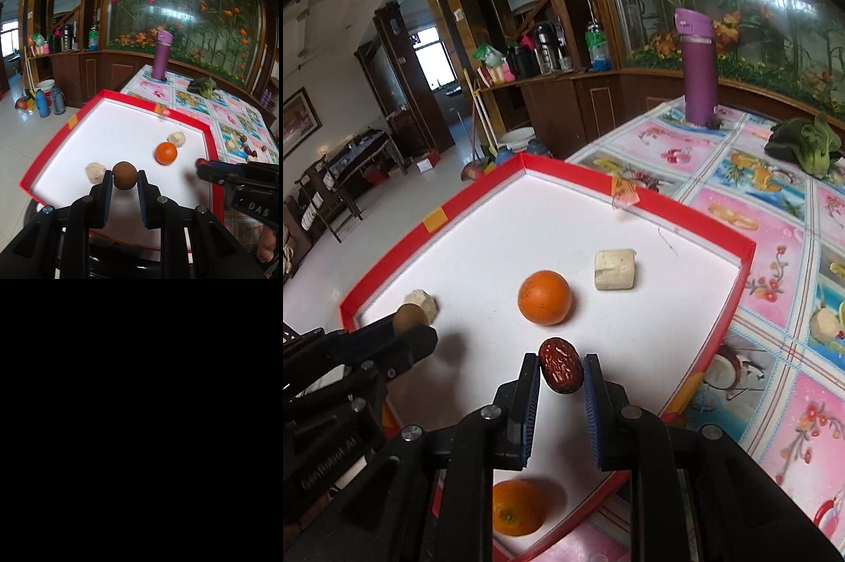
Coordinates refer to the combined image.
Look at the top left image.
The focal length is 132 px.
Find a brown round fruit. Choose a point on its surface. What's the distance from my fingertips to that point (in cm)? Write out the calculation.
Where the fingertips would meet: at (123, 176), depth ≈ 13.1 cm
Brown round fruit: at (124, 175), depth ≈ 11.0 cm
Ahead = object depth − fingertip depth = 11.0 − 13.1 = -2.1 cm
Right of the fingertips ≈ 0.1 cm
Down from the fingertips ≈ -0.6 cm
Distance = √(ahead² + right² + down²) = √((-2.1)² + 0.1² + (-0.6)²) = 2.2 cm
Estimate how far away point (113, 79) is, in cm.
133.0
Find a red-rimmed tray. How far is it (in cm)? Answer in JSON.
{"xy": [217, 196], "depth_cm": 14.5}
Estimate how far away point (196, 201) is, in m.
0.153
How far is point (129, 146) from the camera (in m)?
0.209
